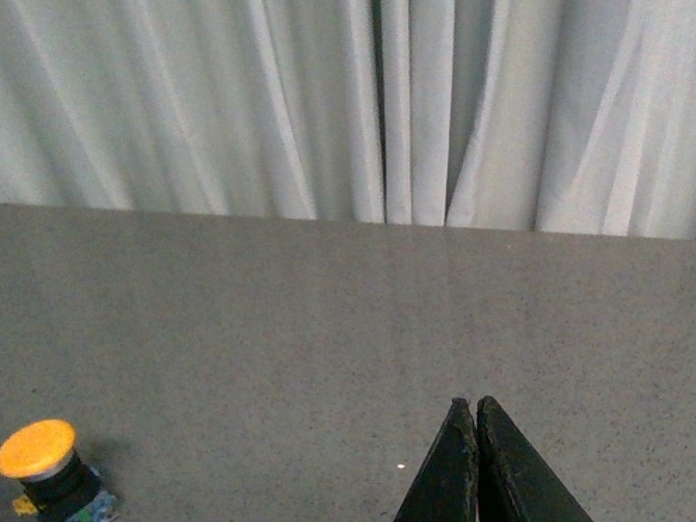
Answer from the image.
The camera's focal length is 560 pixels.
Tell me the horizontal and vertical moves to align the end effector with the yellow dome. -> 224 mm to the left and 159 mm down in the end effector's frame.
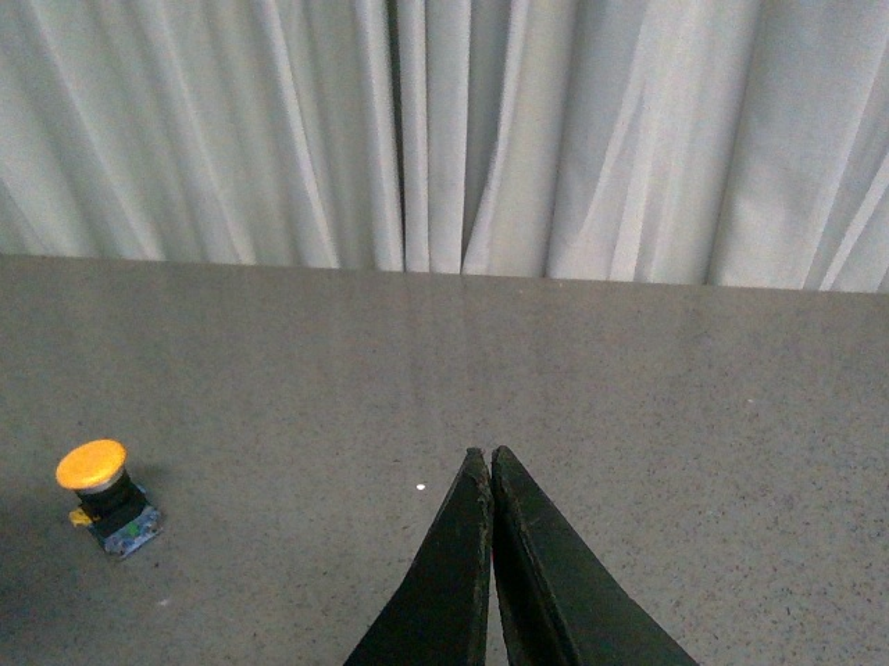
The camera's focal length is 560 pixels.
Tell me the horizontal and vertical moves to align the end effector with the yellow dome. -> 224 mm to the left and 164 mm down in the end effector's frame.
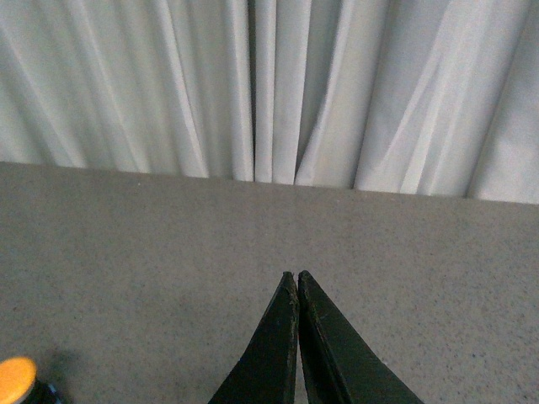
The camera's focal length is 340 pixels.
Tell me the horizontal and vertical moves to align the end effector with the yellow dome. -> 199 mm to the left and 165 mm down in the end effector's frame.
